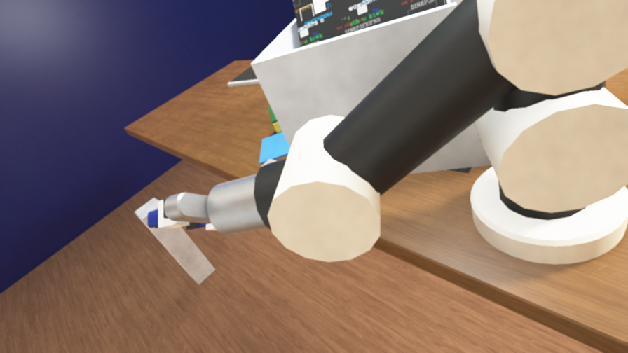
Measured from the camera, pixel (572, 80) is 24.3 cm away.
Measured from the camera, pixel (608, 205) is 33.4 cm away.
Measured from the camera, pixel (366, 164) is 31.2 cm away.
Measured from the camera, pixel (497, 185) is 40.2 cm away.
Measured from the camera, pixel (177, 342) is 163.8 cm away.
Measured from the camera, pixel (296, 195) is 31.2 cm away.
